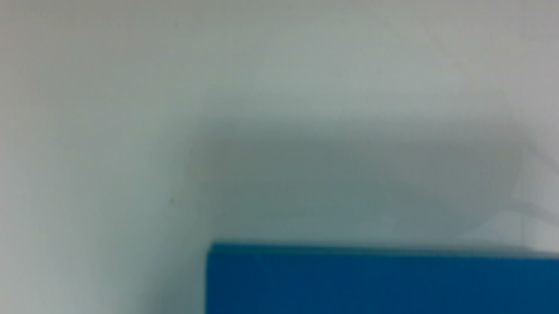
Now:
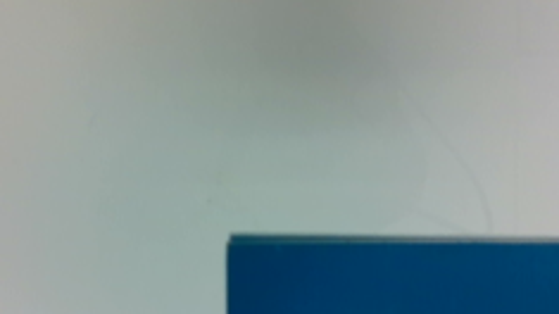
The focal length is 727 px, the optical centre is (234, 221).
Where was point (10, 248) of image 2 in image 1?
out of view
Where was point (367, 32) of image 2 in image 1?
out of view
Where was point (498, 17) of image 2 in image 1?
out of view
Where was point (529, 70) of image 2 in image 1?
out of view
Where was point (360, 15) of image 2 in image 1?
out of view
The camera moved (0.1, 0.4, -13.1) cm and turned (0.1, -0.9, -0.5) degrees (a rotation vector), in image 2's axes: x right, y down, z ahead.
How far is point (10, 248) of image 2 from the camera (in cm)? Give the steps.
Match in image 1: out of view, so can't triangulate
Estimated depth ~ 28.0 cm
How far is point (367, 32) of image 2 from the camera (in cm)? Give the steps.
Match in image 1: out of view, so can't triangulate
Estimated depth ~ 27.8 cm
